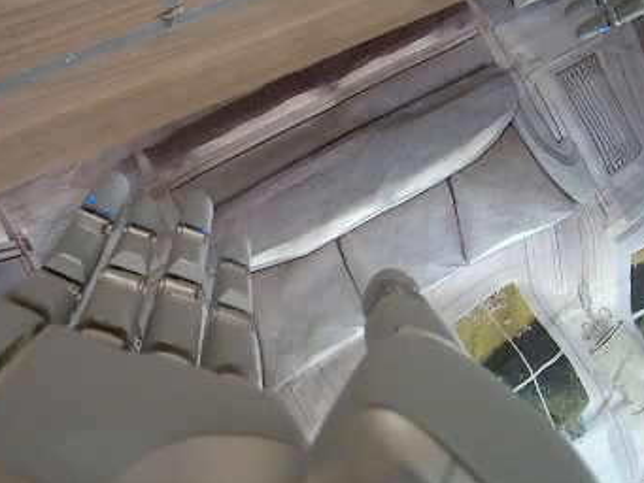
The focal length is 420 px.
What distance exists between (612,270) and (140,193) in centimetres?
79.5

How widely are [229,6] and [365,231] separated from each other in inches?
15.42

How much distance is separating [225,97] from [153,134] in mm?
111

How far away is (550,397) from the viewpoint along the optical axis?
0.76m

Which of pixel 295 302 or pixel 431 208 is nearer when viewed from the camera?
pixel 295 302

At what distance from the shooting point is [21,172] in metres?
0.42

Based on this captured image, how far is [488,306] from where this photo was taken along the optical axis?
2.487 feet

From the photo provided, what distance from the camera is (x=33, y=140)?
1.165ft

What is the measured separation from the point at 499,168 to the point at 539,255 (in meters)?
0.16

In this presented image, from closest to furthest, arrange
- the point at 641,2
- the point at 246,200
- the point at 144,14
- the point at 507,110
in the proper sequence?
the point at 144,14, the point at 641,2, the point at 246,200, the point at 507,110

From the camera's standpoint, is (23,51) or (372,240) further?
(372,240)

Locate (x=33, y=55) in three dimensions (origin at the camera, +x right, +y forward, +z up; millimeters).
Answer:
(-183, 238, 111)

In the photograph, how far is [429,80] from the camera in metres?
0.73

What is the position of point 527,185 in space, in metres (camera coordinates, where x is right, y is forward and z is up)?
(0.311, 0.759, 0.079)

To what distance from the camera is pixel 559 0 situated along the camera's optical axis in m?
0.88

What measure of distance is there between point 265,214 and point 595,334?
1.988 feet

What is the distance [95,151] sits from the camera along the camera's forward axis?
1.612ft

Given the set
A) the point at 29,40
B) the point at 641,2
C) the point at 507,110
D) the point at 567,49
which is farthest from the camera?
the point at 567,49

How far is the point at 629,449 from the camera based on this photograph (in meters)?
0.80

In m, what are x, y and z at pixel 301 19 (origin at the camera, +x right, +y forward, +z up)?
(-0.025, 0.450, 0.212)

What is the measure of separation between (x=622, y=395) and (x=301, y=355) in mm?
543

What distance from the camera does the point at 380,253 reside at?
682 millimetres

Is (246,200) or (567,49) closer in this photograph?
(246,200)
